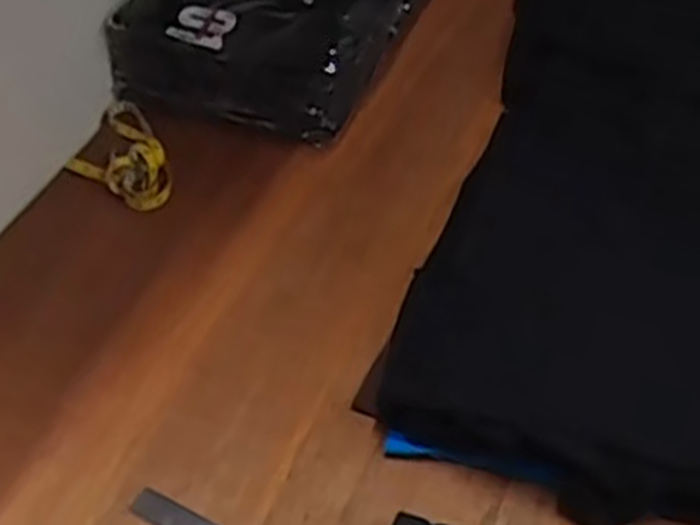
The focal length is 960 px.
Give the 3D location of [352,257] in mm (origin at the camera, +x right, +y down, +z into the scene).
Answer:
(3, -6, 1056)

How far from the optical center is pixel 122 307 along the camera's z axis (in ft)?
3.304

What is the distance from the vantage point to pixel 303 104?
1156 mm

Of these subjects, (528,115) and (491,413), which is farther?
(528,115)

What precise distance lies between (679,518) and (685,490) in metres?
0.053

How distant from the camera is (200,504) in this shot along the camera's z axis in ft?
2.767

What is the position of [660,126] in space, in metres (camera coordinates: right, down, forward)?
(0.387, -0.169, 1.183)

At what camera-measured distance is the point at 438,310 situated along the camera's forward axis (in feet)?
3.321

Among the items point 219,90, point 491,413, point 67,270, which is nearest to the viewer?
point 491,413

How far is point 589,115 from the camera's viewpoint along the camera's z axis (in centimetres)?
121.3

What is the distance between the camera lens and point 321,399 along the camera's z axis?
0.916 meters

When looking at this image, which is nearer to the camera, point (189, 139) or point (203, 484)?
point (203, 484)

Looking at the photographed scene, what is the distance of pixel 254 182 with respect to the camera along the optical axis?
1158mm

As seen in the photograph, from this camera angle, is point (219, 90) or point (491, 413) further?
point (219, 90)

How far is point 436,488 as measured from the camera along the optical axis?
849 millimetres

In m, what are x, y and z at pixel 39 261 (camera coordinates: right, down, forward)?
(-0.337, -0.001, 1.048)

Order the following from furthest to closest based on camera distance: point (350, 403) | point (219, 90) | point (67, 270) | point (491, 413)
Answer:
point (219, 90), point (67, 270), point (350, 403), point (491, 413)

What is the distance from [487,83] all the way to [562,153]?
0.152m

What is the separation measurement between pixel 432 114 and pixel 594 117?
0.209m

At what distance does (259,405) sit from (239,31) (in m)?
0.476

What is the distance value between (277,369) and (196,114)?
41.3cm

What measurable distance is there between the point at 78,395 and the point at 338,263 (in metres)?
0.302

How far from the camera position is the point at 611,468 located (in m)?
0.781
